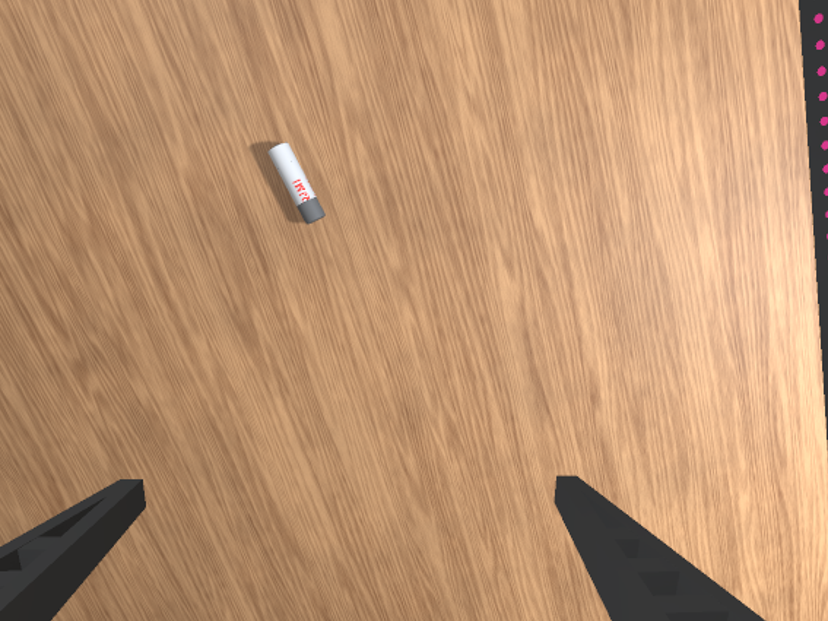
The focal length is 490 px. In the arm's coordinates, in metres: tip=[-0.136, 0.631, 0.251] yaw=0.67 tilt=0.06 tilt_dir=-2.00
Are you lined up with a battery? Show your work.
Battery: pixel (297, 183)
Where the gripper would land: (408, 289)
Offset right in the picture ~ -0.072 m
Offset up in the picture ~ 0.069 m
Picture right, in the arm's axes = (cos(yaw), sin(yaw)) = (cos(0.67), sin(0.67)) = (0.784, 0.621)
Picture up, in the arm's axes = (-sin(yaw), cos(yaw)) = (-0.621, 0.784)
Move = offset right * picture right + offset up * picture up = -0.072 * (0.784, 0.621) + 0.069 * (-0.621, 0.784) = (-0.099, 0.009) m
New position = tip + move = (-0.136, 0.631) + (-0.099, 0.009) = (-0.235, 0.640) m
Distance to move = sqrt((-0.099)**2 + 0.009**2) = 0.099 m
Lined up (within 0.02 m)? 0.099 >= 0.02, so no
